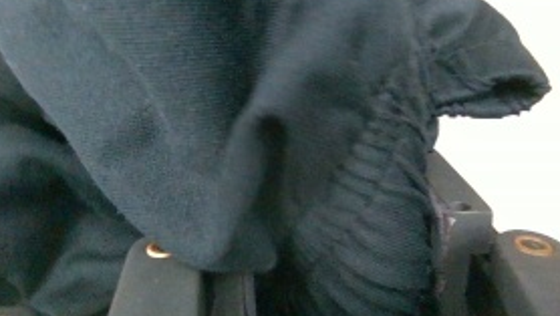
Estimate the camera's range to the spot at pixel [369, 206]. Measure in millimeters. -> 79 millimeters
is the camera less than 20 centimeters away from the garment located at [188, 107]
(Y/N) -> Y
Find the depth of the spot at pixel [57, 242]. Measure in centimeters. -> 11 centimeters
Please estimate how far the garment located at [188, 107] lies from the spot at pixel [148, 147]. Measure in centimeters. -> 1 centimeter
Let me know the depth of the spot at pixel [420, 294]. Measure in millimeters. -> 75 millimeters
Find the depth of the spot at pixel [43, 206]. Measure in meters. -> 0.11 meters
